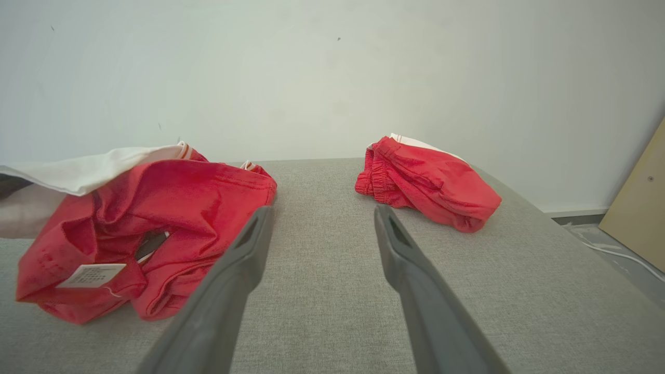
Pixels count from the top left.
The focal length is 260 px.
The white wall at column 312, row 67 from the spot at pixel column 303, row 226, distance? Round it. 39 cm.
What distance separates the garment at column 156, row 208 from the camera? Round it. 20 cm.
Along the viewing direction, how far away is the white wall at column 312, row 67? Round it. 54 cm.
